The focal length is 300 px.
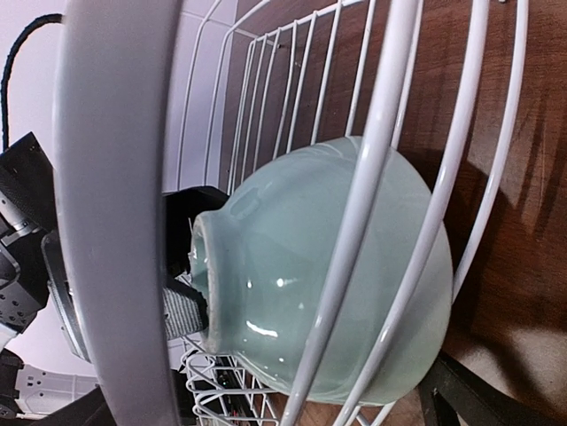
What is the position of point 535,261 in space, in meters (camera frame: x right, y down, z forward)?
(0.082, 0.017, 0.075)

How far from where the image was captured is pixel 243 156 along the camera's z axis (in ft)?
1.19

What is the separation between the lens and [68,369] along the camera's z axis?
18.38 inches

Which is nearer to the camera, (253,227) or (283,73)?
(253,227)

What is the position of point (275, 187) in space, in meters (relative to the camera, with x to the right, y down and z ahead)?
(-0.004, -0.007, 0.091)

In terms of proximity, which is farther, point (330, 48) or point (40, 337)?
point (40, 337)

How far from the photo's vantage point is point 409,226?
7.7 cm

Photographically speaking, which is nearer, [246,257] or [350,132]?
[246,257]

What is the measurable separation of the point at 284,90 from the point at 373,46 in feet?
0.39

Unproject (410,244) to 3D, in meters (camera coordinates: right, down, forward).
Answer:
(0.033, 0.009, 0.076)

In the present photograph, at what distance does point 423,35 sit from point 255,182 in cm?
10.6

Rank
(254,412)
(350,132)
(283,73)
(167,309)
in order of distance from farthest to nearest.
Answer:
(254,412) → (283,73) → (350,132) → (167,309)

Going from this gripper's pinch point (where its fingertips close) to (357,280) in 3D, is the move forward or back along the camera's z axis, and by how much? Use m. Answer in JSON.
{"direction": "back", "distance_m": 0.020}

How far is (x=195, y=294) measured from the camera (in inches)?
3.92

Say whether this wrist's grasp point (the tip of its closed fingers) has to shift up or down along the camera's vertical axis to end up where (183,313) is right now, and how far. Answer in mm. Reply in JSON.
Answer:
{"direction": "up", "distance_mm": 18}

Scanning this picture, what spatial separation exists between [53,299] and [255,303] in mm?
103

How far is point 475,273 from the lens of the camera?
0.322 feet

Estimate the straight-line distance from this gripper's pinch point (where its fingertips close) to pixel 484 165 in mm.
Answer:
101

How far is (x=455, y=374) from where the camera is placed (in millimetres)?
69

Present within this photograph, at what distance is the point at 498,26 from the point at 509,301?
103 mm

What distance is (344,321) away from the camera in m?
0.07

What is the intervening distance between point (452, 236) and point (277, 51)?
0.814ft

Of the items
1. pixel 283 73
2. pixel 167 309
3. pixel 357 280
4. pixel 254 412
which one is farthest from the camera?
pixel 254 412

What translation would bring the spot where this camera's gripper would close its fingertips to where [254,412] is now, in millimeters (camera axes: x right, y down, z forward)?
(-44, 199, 228)

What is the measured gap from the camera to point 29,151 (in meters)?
0.15

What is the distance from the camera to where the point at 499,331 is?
0.280 feet

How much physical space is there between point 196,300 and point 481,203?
10.6 centimetres
